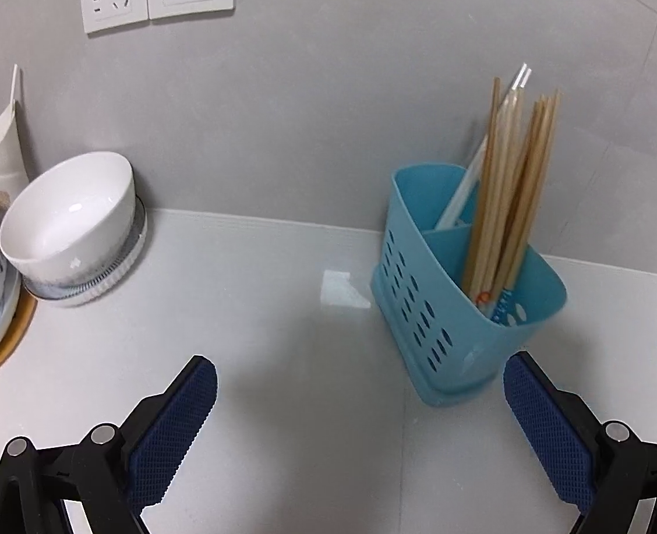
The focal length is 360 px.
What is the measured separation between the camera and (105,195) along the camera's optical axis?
1.211 feet

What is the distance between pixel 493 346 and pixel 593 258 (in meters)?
0.329

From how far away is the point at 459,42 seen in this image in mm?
240

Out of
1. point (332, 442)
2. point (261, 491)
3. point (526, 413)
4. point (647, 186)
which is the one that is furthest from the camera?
point (647, 186)

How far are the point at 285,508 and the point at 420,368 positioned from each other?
158 mm

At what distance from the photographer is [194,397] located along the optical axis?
9.4 cm

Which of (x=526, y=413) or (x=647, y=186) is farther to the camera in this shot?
(x=647, y=186)

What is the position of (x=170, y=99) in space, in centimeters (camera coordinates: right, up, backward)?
(-16.4, 16.8, -30.9)

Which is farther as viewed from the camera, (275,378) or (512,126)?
(275,378)

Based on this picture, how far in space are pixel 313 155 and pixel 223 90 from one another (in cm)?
11.2

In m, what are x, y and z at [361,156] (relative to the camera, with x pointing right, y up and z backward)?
(0.032, 0.109, -0.342)

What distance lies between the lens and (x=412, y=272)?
0.258 metres

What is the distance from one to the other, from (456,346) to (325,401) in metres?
0.121

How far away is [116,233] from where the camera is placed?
0.315m

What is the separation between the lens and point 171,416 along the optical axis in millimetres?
81

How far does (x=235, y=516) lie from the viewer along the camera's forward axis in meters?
0.212

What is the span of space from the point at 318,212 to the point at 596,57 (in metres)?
0.339

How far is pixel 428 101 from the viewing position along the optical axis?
0.286 metres

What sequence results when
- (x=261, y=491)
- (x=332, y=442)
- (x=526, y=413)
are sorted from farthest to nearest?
(x=332, y=442) > (x=261, y=491) > (x=526, y=413)

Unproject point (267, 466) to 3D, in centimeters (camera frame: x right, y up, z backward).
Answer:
(-4.9, -15.3, -24.1)

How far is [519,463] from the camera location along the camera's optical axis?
24.0 centimetres

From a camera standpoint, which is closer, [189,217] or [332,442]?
[332,442]

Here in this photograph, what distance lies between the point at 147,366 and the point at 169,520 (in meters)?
0.140
